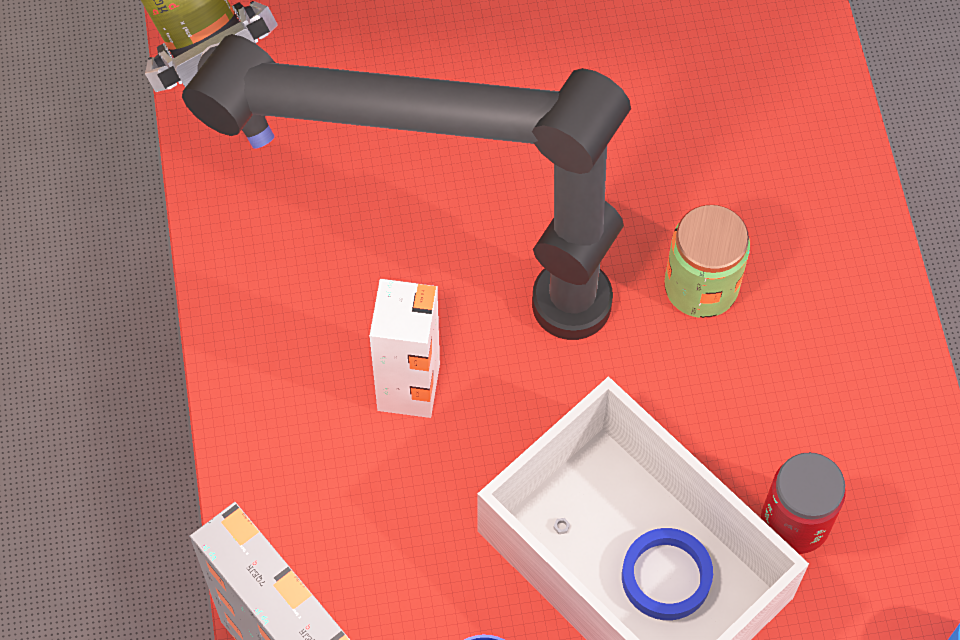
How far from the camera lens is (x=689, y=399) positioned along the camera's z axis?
240.8 centimetres

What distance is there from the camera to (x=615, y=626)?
85.28 inches

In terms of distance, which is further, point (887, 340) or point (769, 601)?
point (887, 340)

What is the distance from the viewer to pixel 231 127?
2.153 metres

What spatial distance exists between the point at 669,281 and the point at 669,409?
15.1 cm

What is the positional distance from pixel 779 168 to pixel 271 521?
2.490ft

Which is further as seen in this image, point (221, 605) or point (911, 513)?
point (911, 513)

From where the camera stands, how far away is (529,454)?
7.378 feet

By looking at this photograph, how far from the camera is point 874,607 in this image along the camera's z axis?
2.301 meters

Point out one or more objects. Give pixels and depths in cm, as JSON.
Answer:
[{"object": "box", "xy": [405, 347], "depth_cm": 222.7}]

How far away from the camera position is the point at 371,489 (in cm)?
235.8

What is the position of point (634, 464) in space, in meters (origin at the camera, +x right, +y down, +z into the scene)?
(0.177, 0.166, 2.370)

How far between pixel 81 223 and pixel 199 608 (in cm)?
71.3

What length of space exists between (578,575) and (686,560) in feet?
0.403

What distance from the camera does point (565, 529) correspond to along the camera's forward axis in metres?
2.327

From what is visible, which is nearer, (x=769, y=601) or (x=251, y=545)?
(x=251, y=545)

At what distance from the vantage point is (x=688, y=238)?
2.351 metres

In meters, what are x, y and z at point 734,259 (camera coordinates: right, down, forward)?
(0.288, -0.068, 2.340)
